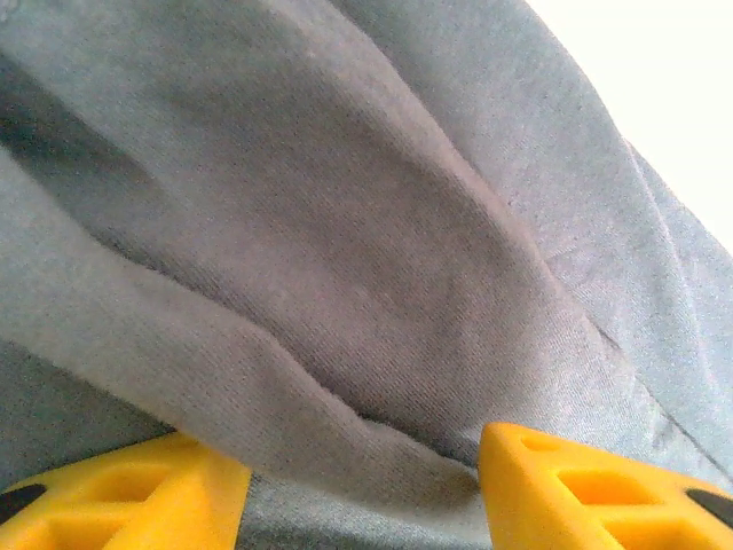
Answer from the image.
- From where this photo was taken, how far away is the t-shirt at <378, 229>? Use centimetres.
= 9.9
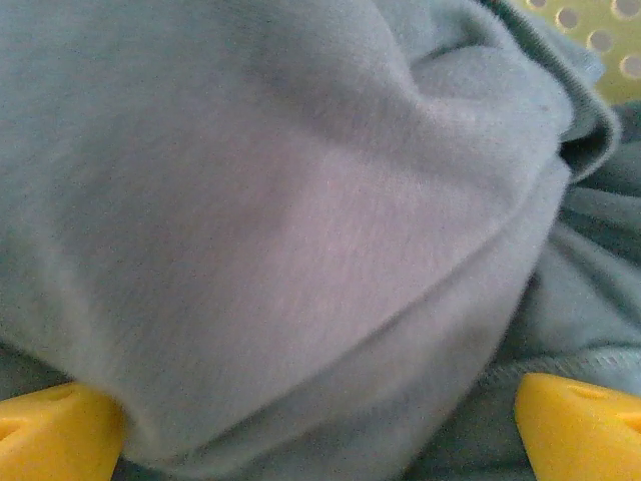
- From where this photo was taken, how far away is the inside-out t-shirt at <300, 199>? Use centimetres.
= 6.8
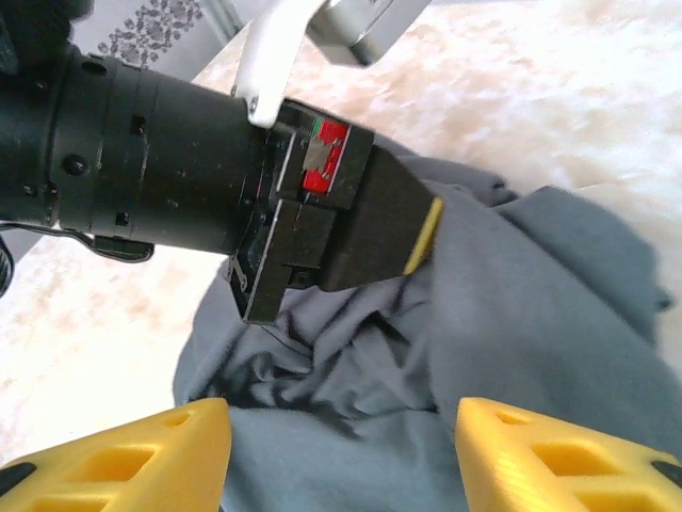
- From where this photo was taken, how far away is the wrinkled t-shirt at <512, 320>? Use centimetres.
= 16.6
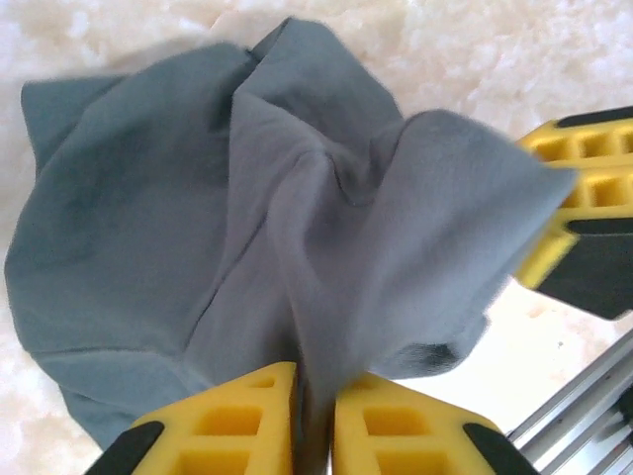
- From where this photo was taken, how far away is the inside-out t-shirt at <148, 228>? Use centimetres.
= 24.2
